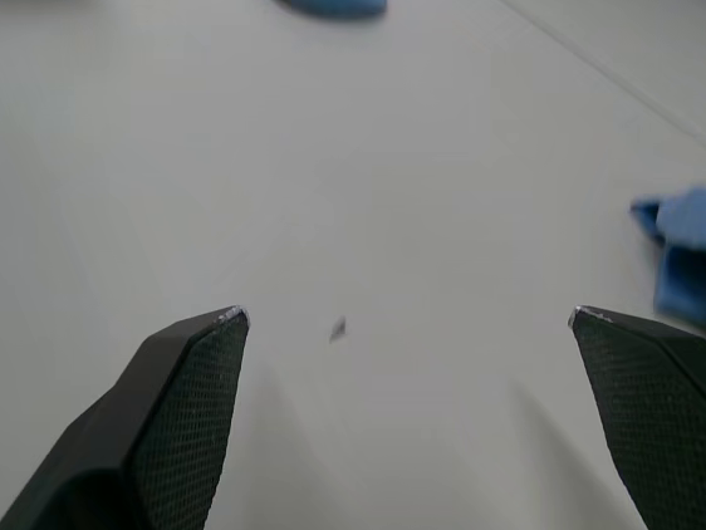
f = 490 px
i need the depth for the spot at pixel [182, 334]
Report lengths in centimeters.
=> It's roughly 7.9 cm from the lens.
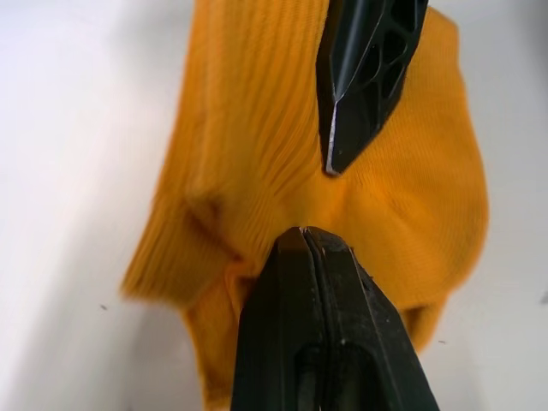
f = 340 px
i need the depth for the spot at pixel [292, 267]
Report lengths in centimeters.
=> It's roughly 7.0 cm from the lens.
